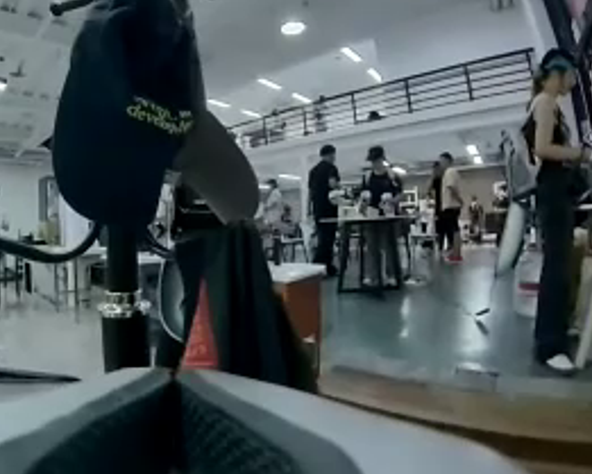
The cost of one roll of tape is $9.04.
Prompt: Of the surface at (10, 10) and the surface at (132, 266), is the latter farther from the camera? Reply YES or NO.
Response: NO.

Prompt: What depth would a depth sensor at the camera report for the black garment near (237, 298)? No need to be exact.
Response: About 240mm from the camera.

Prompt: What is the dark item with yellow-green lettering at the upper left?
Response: A dark cap

Prompt: Let me know the depth of the pole near (121, 302). No need to be exact.
Response: The camera is 295mm from the pole near (121, 302).

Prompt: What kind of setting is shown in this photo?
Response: A large indoor hall or workshop

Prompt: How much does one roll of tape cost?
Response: $9.04

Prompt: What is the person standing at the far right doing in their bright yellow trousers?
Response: The trousers of the person at the far right are dark, not bright yellow.

